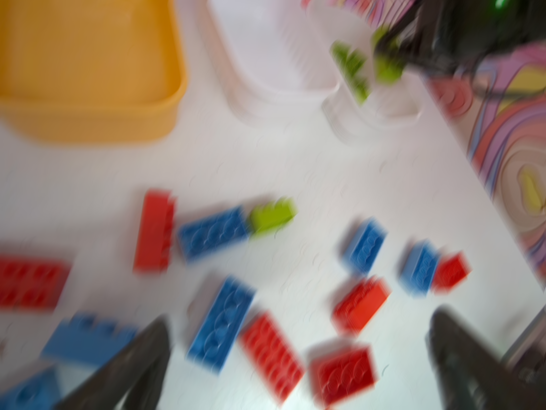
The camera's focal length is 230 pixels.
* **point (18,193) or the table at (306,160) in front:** point (18,193)
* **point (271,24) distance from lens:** 0.410 m
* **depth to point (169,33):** 0.269 m
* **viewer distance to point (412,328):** 0.300 m
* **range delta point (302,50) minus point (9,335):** 0.200 m
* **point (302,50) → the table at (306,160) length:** 0.181 m
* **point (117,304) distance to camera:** 0.201 m
